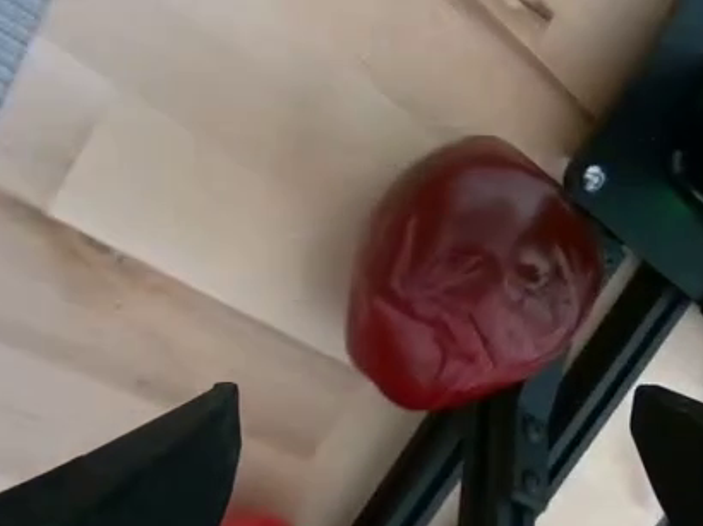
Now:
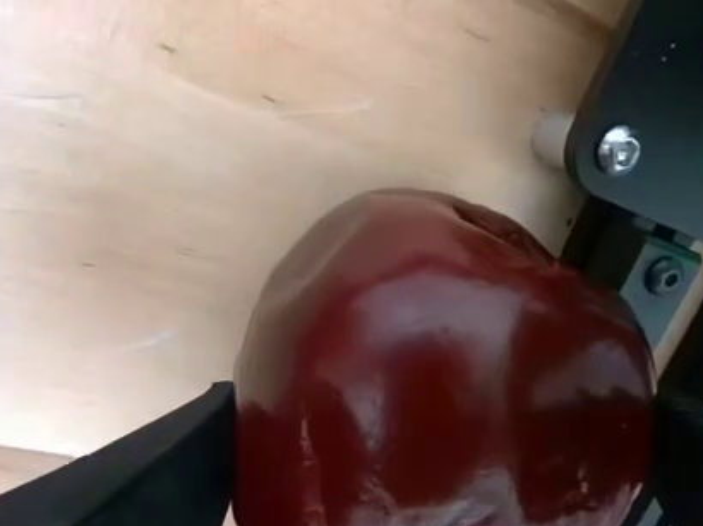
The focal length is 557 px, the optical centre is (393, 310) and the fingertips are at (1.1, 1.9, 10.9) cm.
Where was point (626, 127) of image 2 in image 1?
[599, 166]
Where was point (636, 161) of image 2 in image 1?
[602, 185]
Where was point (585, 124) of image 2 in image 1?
[577, 162]
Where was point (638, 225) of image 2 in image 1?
[598, 228]
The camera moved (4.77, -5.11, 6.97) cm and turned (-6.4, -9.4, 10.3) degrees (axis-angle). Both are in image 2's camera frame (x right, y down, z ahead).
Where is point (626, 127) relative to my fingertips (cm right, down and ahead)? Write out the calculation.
Same point in image 1: (599, 166)
Lens distortion: small
Without the rotation = (599, 166) rotated by (6.4, 9.4, -10.3) degrees = (682, 35)
Disparity in y = 35 − 127 = -92 px
Pixels from centre = 35 − 310 = -275 px
Depth = (focal length × move down − pixels from centre × move ahead) / disparity = (557 × (-5.11) − (-275) × 6.97) / (-92) = (-2846.27 − (-1916.75)) / (-92) = -929.52 / (-92) = 10.1 cm
Right of the camera = (x − centre x) × depth / focal length = (626 − 393) × 10.1 / 557 = 4.2 cm
Down from the camera = (y − centre y) × depth / focal length = (127 − 310) × 10.1 / 557 = -3.3 cm
Offset = (right, down, depth) − fingertips = (4.2, -3.3, 10.1) − (1.1, 1.9, 10.9) = (3.1, -5.2, -0.8) cm
If I closed now, would that point be between the fingertips? no
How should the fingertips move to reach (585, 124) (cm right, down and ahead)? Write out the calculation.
Same point in image 1: (577, 162)
Lens distortion: small
Without the rotation = (577, 162) rotated by (6.4, 9.4, -10.3) degrees = (655, 37)
Disparity in y = 37 − 124 = -87 px
Pixels from centre = 37 − 310 = -273 px
Depth = (focal length × move down − pixels from centre × move ahead) / disparity = (557 × (-5.11) − (-273) × 6.97) / (-87) = (-2846.27 − (-1902.81)) / (-87) = -943.46 / (-87) = 10.8 cm
Right of the camera = (x − centre x) × depth / focal length = (585 − 393) × 10.8 / 557 = 3.7 cm
Down from the camera = (y − centre y) × depth / focal length = (124 − 310) × 10.8 / 557 = -3.6 cm
Offset = (right, down, depth) − fingertips = (3.7, -3.6, 10.8) − (1.1, 1.9, 10.9) = (2.6, -5.5, -0.1) cm
If I closed now, would that point be between the fingertips? no
